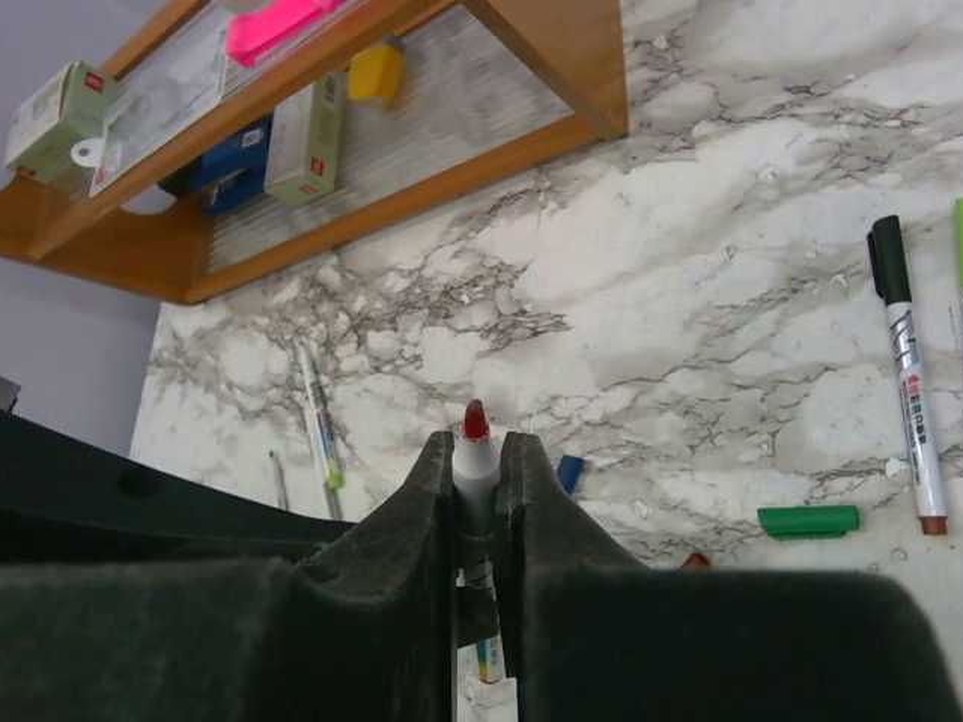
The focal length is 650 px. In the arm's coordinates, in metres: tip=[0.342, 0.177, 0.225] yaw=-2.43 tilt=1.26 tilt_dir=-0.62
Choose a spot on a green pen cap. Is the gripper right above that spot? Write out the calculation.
Green pen cap: at (792, 522)
Spot straight below the gripper: (762, 508)
Error right in the image ≈ 0.015 m
Error up in the image ≈ -0.008 m
Image right, in the arm's axes = (cos(yaw), sin(yaw)) = (cos(-2.43), sin(-2.43)) = (-0.757, -0.653)
Image up, in the arm's axes = (-sin(yaw), cos(yaw)) = (0.653, -0.757)
Move = error right · image right + error up · image up = 0.015 · (-0.757, -0.653) + (-0.008) · (0.653, -0.757) = (-0.017, -0.004) m
New position = tip + move = (0.342, 0.177) + (-0.017, -0.004) = (0.325, 0.173) m
Length of the move = √((-0.017)² + (-0.004)²) = 0.017 m
Lined up (within 0.02 m)? 0.017 < 0.02, so yes
